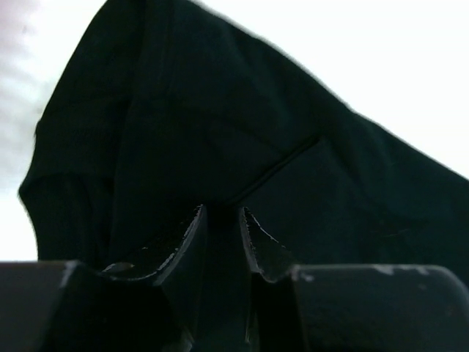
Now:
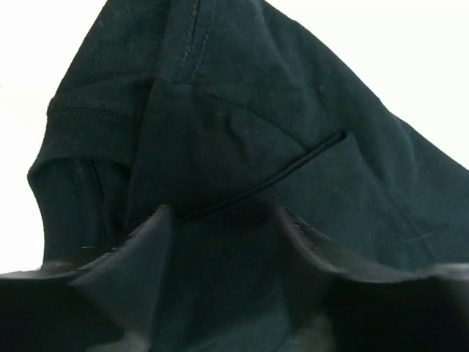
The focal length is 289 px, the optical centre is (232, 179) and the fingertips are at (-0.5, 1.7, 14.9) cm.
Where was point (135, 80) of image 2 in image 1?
[115, 98]
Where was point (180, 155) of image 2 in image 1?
[162, 166]
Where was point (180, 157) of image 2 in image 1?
[162, 168]
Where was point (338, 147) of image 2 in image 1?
[311, 152]
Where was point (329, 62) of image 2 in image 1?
[296, 72]
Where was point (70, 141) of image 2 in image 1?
[57, 158]
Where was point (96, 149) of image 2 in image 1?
[80, 165]
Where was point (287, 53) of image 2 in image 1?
[255, 67]
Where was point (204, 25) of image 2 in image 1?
[176, 46]
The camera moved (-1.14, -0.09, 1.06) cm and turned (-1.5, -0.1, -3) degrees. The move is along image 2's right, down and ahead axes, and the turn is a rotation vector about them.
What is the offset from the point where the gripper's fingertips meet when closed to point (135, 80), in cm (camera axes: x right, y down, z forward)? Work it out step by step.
Match in image 1: (115, 98)
Lens distortion: small
With the camera's turn undone = (115, 98) rotated by (1.5, 0.1, 3) degrees = (119, 84)
Parallax in x = 119 - 135 = -16 px
Pixels from centre = 119 - 232 = -113 px
Depth = (focal length × move right - pixels from centre × move ahead) / parallax = (289 × (-1.14) - (-113) × 1.06) / (-16) = (-329.46 - (-119.78)) / (-16) = -209.68 / (-16) = 13.1 cm
Right of the camera = (x - centre x) × depth / focal length = (135 - 232) × 13.1 / 289 = -4.4 cm
Down from the camera = (y - centre y) × depth / focal length = (80 - 179) × 13.1 / 289 = -4.5 cm
From the fingertips = (right, down, depth) - fingertips = (-4.4, -4.5, 13.1) - (-0.5, 1.7, 14.9) = (-3.9, -6.2, -1.8) cm
Would the fingertips close on that exact spot? no
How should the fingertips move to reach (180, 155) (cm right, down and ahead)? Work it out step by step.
Match in image 1: (162, 166)
Lens distortion: small
With the camera's turn undone = (162, 166) rotated by (1.5, 0.1, 3) degrees = (163, 155)
Parallax in x = 163 - 180 = -17 px
Pixels from centre = 163 - 232 = -69 px
Depth = (focal length × move right - pixels from centre × move ahead) / parallax = (289 × (-1.14) - (-69) × 1.06) / (-17) = (-329.46 - (-73.14)) / (-17) = -256.32 / (-17) = 15.1 cm
Right of the camera = (x - centre x) × depth / focal length = (180 - 232) × 15.1 / 289 = -2.7 cm
Down from the camera = (y - centre y) × depth / focal length = (155 - 179) × 15.1 / 289 = -1.3 cm
From the fingertips = (right, down, depth) - fingertips = (-2.7, -1.3, 15.1) - (-0.5, 1.7, 14.9) = (-2.2, -3.0, 0.2) cm
Would the fingertips close on that exact spot? no
